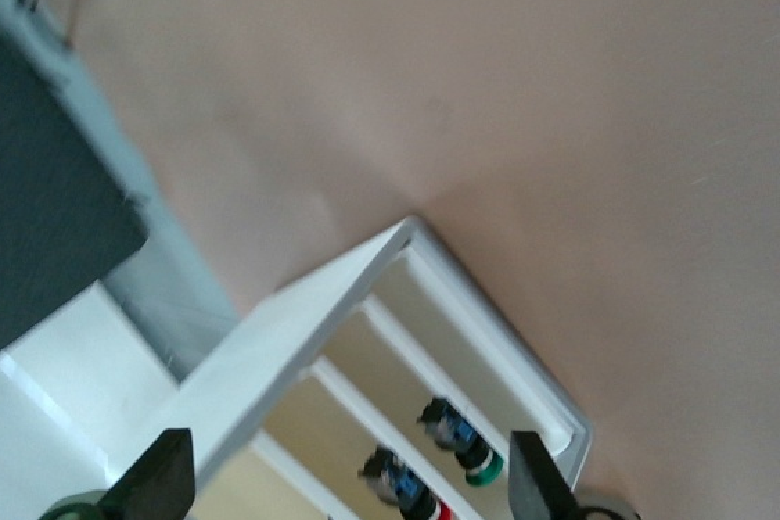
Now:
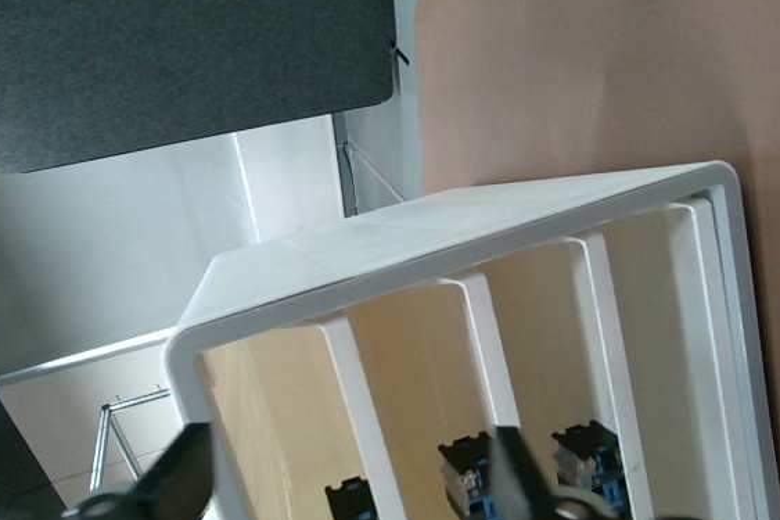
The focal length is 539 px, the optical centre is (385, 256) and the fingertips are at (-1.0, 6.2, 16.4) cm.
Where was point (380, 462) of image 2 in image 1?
[331, 502]
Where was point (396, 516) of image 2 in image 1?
out of view
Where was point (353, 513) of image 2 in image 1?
out of view
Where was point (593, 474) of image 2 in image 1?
[449, 426]
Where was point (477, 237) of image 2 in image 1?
[308, 338]
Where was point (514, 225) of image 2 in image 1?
[325, 315]
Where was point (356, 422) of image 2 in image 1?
[305, 486]
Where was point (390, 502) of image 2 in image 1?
out of view
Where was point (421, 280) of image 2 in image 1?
[292, 381]
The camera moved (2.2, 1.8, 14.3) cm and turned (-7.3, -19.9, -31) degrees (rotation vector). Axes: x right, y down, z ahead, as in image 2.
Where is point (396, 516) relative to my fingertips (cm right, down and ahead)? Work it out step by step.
Same point in image 1: out of view, so can't triangulate
Depth ≈ 24.6 cm
Right of the camera = (x - centre x) * depth / focal length = (396 - 385) * 24.6 / 539 = 0.5 cm
Down from the camera = (y - centre y) * depth / focal length = (516 - 256) * 24.6 / 539 = 11.9 cm
Offset = (right, down, depth) - fingertips = (0.5, 11.9, 24.6) - (-1.0, 6.2, 16.4) = (1.5, 5.7, 8.2) cm
Would closing now pinch that exact spot? no
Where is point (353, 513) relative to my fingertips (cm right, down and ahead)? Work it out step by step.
Same point in image 1: out of view, so can't triangulate
Depth ≈ 26.2 cm
Right of the camera = (x - centre x) * depth / focal length = (353 - 385) * 26.2 / 539 = -1.6 cm
Down from the camera = (y - centre y) * depth / focal length = (513 - 256) * 26.2 / 539 = 12.5 cm
Offset = (right, down, depth) - fingertips = (-1.6, 12.5, 26.2) - (-1.0, 6.2, 16.4) = (-0.6, 6.3, 9.8) cm
Would closing now pinch that exact spot? no
